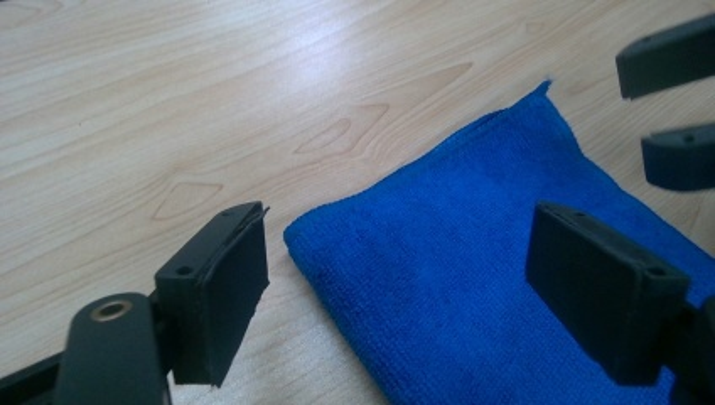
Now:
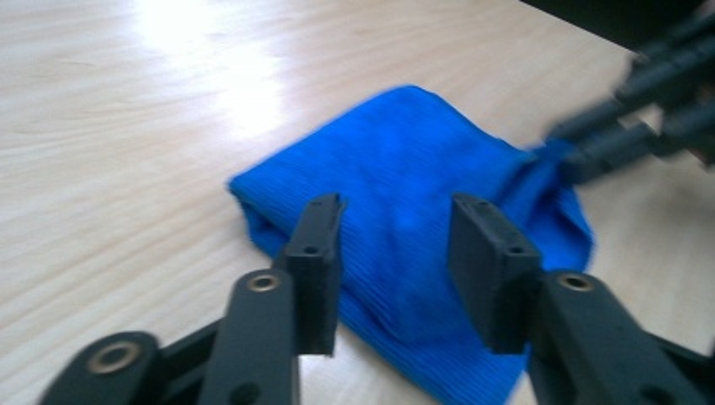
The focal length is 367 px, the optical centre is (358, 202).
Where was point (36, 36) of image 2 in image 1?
[142, 127]
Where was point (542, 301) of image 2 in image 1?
on the gripper
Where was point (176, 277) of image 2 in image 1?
out of view
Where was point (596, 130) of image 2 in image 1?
moved
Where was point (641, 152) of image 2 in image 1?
moved
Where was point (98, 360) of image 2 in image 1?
on the gripper
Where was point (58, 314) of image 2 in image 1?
out of view
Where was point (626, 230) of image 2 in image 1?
out of view
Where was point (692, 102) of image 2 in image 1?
out of view
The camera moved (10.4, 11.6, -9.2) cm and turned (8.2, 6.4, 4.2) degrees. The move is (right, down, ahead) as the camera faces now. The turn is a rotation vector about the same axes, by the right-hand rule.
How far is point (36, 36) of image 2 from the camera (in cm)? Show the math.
Match in image 1: (142, 127)
Lens distortion: small
With the camera's turn undone = (142, 127) rotated by (-8.2, -6.4, -4.2) degrees = (84, 195)
Shift in y = 195 - 36 = 159 px
Pixels from centre = 195 - 202 = -7 px
Depth = (focal length * move down - pixels from centre * move ahead) / shift = (367 * 11.6 - (-7) * (-9.2)) / 159 = (4257.2 - 64.4) / 159 = 4192.8 / 159 = 26.4 cm
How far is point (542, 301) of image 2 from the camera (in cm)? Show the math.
Match in image 1: it moves with the camera, so can't triangulate
Depth by eye ~ 6.7 cm
